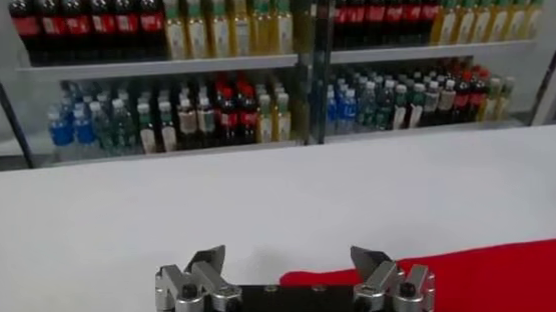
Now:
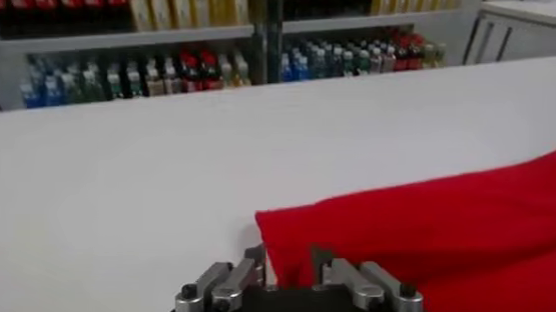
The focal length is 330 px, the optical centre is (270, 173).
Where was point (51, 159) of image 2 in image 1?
[13, 264]
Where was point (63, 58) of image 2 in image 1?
[95, 84]
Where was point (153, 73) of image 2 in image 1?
[186, 103]
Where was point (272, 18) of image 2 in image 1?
[320, 47]
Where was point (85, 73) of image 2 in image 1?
[114, 102]
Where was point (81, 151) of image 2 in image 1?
[59, 250]
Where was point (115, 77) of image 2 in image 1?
[145, 107]
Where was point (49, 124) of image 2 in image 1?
[31, 196]
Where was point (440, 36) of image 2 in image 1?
[508, 69]
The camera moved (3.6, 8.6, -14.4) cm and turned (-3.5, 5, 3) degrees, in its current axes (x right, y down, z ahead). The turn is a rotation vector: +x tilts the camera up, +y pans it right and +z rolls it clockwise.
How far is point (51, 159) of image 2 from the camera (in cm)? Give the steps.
Same point in image 1: (13, 264)
Lens distortion: small
Without the rotation = (13, 264) rotated by (3.5, -5, -3) degrees = (-27, 263)
Parallax in y = 263 − 159 = 104 px
Pixels from centre = 263 − 173 = 90 px
Depth = (focal length × move down − pixels from centre × move ahead) ÷ parallax = (330 × 8.6 − 90 × (-14.4)) ÷ 104 = (2838 − (-1296)) ÷ 104 = 4134 ÷ 104 = 39.8 cm
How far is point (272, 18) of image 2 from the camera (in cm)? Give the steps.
Same point in image 1: (320, 47)
Lens distortion: small
Without the rotation = (320, 47) rotated by (3.5, -5, -3) degrees = (284, 23)
Parallax in x = 284 − 272 = 12 px
Pixels from centre = 284 − 270 = 14 px
Depth = (focal length × move right − pixels from centre × move ahead) ÷ parallax = (330 × 3.6 − 14 × (-14.4)) ÷ 12 = (1188 − (-201.6)) ÷ 12 = 1389.6 ÷ 12 = 115.8 cm
